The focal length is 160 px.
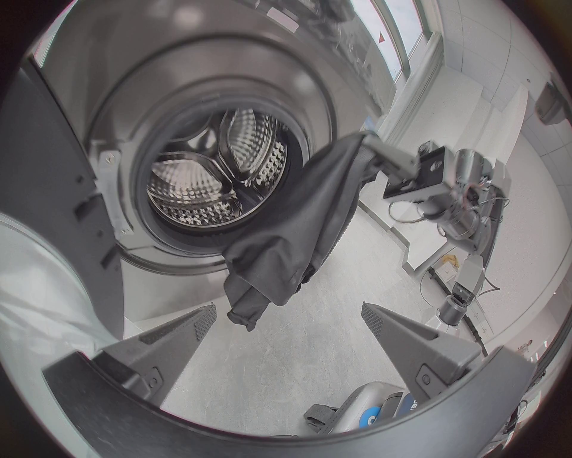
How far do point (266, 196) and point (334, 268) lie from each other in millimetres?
763

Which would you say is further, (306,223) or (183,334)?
(306,223)

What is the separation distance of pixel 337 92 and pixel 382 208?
7.821ft

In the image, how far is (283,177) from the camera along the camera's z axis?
1.243ft

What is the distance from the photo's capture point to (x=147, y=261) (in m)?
0.223

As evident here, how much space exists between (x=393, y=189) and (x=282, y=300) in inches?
7.98

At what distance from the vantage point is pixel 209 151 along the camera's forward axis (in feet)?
1.357

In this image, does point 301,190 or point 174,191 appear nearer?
point 301,190

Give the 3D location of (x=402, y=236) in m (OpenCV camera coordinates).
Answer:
(1.921, 0.126, 2.188)

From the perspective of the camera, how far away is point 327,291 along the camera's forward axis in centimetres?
80.8

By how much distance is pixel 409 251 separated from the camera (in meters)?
1.792

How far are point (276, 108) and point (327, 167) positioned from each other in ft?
0.381

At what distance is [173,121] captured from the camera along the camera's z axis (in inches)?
4.76

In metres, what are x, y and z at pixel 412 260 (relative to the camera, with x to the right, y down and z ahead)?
(1.527, 0.380, 1.523)

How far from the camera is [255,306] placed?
0.643 feet

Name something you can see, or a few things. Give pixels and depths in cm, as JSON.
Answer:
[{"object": "drum", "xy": [215, 172], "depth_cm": 49.1}, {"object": "garment", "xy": [292, 238], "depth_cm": 15.7}]

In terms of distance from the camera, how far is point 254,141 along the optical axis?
0.507m

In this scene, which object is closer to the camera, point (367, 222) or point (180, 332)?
point (180, 332)
